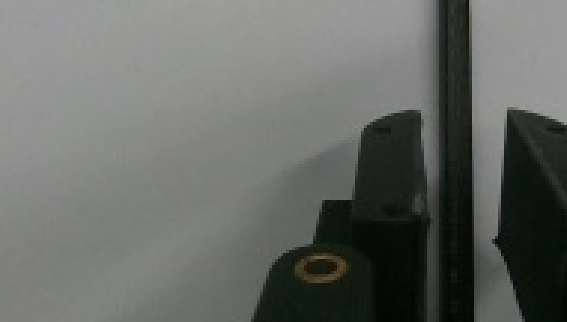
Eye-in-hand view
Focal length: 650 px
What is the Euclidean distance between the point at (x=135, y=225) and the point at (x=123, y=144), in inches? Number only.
0.6
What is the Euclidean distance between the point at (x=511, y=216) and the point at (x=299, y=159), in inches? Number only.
1.7
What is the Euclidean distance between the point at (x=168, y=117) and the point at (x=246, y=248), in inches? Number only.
1.1
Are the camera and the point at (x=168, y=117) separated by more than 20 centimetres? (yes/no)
no
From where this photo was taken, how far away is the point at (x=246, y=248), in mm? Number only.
114
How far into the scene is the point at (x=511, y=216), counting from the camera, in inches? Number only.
3.5
